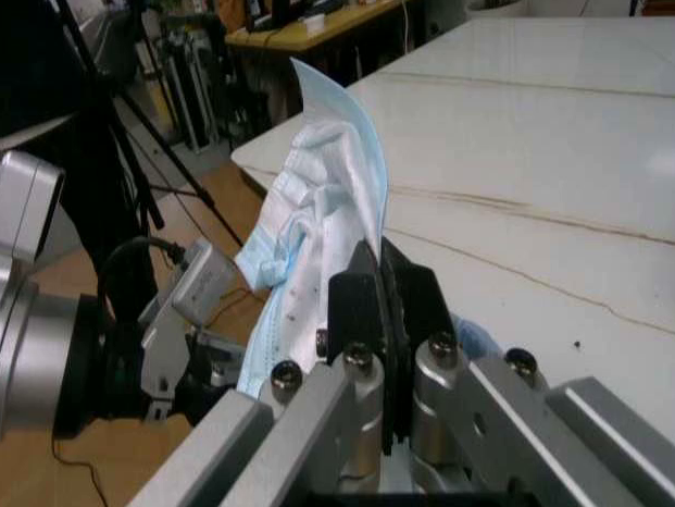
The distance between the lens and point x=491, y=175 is 47 cm.
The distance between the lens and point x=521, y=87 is 64 cm.
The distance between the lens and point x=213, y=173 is 284 cm.
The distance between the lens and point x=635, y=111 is 50 cm.
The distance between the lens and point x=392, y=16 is 201 cm.
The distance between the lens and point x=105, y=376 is 23 cm.
